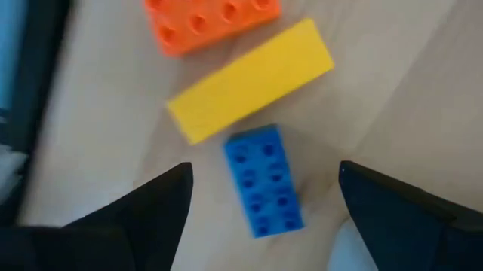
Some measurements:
- If the orange block at pixel (193, 22) is towed to the right on screen, is it being pulled toward the yellow block at pixel (290, 59)?
a) yes
b) no
- a
- If you slide a sheet of paper up over the printed photo from its bottom edge, which of the orange block at pixel (193, 22) or the blue block at pixel (253, 147) gets hidden first?
a) the orange block
b) the blue block
- b
- If the yellow block at pixel (290, 59) started tipping sideways toward the orange block at pixel (193, 22), which side of the yellow block at pixel (290, 59), right or left as the camera sees it, would need a brace?
a) left
b) right
- a
